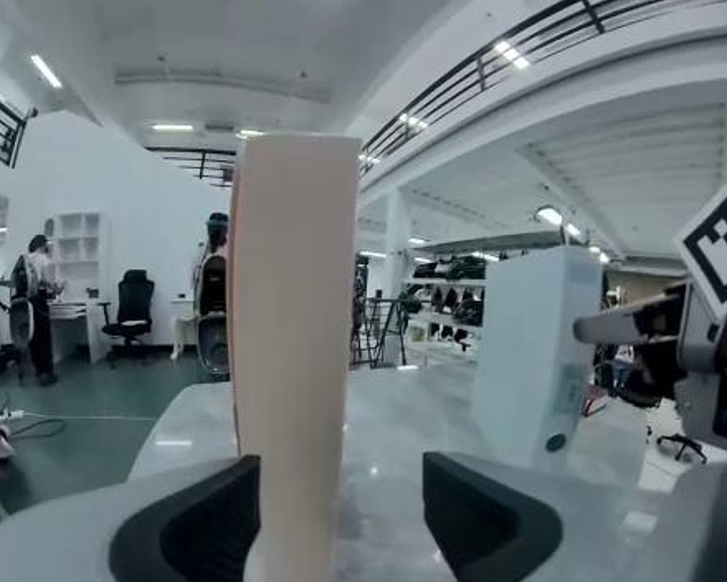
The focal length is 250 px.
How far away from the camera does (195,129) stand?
5.703m

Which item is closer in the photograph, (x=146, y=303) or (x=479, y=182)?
(x=146, y=303)

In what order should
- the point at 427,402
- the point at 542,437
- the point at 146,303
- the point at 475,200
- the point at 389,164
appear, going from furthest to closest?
the point at 475,200, the point at 389,164, the point at 146,303, the point at 427,402, the point at 542,437

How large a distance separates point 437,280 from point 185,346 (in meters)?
3.215

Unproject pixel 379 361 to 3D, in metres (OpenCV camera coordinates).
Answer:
(0.198, 0.845, 2.935)

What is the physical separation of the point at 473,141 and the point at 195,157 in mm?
4882

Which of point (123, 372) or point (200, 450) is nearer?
point (200, 450)

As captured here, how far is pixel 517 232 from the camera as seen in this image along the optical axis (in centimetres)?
185.0

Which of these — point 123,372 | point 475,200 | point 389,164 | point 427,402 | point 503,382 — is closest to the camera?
point 503,382

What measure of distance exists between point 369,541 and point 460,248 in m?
2.938

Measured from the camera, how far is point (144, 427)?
110.4cm

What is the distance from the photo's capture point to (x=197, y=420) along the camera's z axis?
343 mm

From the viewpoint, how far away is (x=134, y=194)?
2.420m

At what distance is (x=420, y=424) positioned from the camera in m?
0.439

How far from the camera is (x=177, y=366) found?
2.221 metres

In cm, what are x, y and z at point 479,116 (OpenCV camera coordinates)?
(102.3, -154.9, 194.0)

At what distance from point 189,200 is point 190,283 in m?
1.115

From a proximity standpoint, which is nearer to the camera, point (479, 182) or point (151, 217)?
point (151, 217)

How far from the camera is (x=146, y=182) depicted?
98.49 inches

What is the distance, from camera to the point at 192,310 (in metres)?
2.578

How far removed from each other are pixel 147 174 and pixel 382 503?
4.046 metres

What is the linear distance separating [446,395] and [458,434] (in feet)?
0.632

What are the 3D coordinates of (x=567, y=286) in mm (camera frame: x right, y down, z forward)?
(226, -12, 241)
